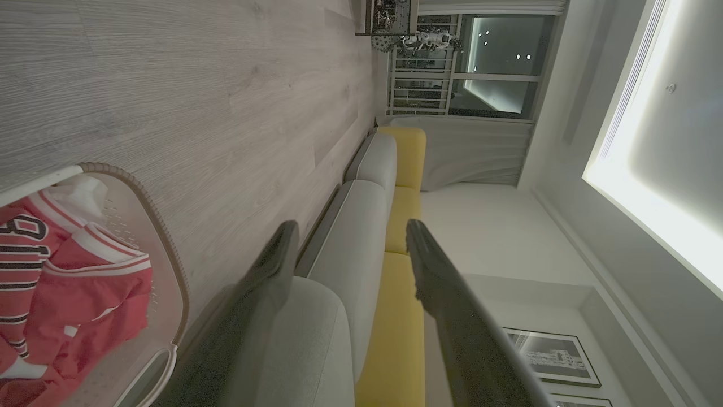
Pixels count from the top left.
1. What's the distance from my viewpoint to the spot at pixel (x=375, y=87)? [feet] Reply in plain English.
I'd estimate 11.7 ft.
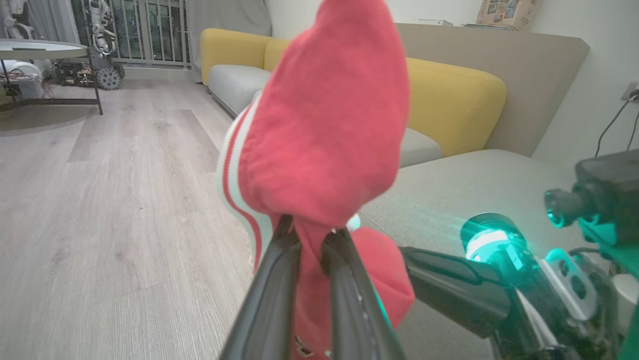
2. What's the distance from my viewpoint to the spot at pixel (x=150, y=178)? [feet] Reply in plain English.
I'd estimate 3.8 ft.
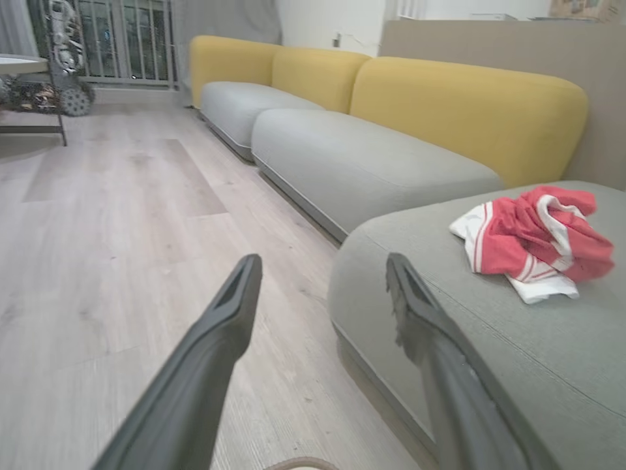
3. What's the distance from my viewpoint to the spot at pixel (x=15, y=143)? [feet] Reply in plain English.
I'd estimate 6.2 ft.
